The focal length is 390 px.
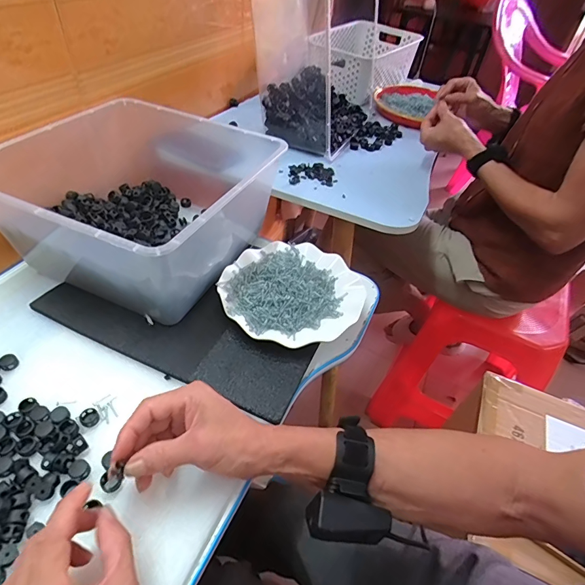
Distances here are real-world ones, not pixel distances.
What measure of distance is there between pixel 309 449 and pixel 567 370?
152.1 centimetres

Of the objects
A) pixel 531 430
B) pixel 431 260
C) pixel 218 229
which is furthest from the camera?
pixel 431 260

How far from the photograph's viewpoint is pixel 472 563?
442 millimetres

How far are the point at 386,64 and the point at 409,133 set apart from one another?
330 mm

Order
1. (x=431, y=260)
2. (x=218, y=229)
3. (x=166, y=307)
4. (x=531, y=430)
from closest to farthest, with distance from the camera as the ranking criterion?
(x=166, y=307), (x=218, y=229), (x=531, y=430), (x=431, y=260)

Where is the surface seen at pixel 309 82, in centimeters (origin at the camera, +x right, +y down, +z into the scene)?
(3.8, -46.2, 85.6)

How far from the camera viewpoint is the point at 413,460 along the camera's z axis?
0.35 m

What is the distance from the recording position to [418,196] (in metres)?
0.68

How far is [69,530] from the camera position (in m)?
0.26

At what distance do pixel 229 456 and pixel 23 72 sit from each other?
1.697 ft

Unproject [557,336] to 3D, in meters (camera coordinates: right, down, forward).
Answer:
(0.562, 0.093, 0.825)

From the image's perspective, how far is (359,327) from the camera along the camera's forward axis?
0.52m

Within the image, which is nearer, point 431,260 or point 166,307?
point 166,307

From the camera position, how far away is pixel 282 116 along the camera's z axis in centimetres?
73.4

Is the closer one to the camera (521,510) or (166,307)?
(521,510)

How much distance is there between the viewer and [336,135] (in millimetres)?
771

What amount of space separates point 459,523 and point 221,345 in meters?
0.30

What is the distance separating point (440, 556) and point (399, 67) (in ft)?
3.60

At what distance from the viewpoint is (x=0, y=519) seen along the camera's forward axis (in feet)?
1.04

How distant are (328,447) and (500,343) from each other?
0.63 metres

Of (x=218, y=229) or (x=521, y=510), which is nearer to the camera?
(x=521, y=510)

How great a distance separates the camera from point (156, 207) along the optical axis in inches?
24.84

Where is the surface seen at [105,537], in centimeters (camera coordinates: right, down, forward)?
(-13.5, 17.7, 28.1)
